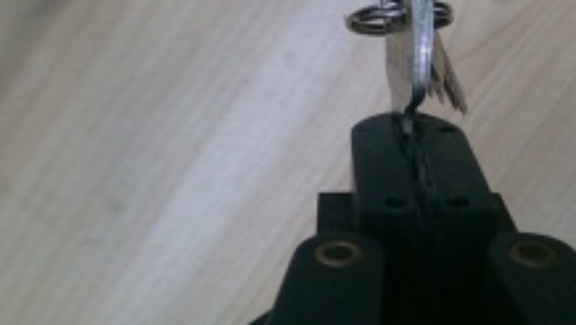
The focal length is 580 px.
Does the gap between the lens and the wooden table near column 112, row 210 exceed 10cm? (yes/no)
yes

Which object lies further away from the lens, the spot at column 490, row 204 or the spot at column 125, row 228? Use a full sentence.
Of the two, the spot at column 490, row 204 and the spot at column 125, row 228, the farther is the spot at column 125, row 228.

Give me the depth of the spot at column 165, row 67. (in centimetres) Use a full sentence.
The estimated depth of the spot at column 165, row 67 from the camera is 21.4cm.

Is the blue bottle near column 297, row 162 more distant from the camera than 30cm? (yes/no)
This photo doesn't show any blue bottle.

